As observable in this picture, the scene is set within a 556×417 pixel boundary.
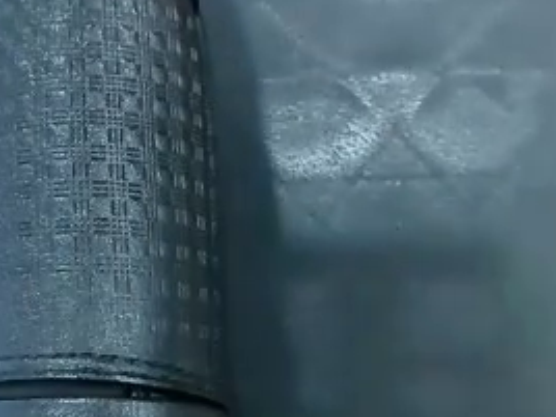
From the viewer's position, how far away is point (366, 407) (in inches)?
9.74

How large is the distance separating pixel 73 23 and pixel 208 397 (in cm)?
6.2

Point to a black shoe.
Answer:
(36, 189)

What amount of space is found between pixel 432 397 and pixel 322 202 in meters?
0.075

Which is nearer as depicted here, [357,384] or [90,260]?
[90,260]

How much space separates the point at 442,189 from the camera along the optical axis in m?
0.243

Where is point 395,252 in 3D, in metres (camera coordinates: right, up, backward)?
(0.039, -0.014, -0.245)

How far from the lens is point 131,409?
0.330 feet

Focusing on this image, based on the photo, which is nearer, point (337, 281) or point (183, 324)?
point (183, 324)

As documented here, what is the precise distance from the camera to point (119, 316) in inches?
4.14

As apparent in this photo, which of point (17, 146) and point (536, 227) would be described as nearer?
point (17, 146)

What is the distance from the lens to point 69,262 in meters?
0.105

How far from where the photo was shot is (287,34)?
0.247m

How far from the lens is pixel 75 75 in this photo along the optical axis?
0.112m

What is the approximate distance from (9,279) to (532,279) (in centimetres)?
18.5

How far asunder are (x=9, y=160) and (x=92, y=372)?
1.32 inches

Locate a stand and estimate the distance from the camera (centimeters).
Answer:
(474, 233), 24.2 centimeters

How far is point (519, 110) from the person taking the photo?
23.9 centimetres

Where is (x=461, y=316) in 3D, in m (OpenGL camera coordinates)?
(0.061, -0.035, -0.243)
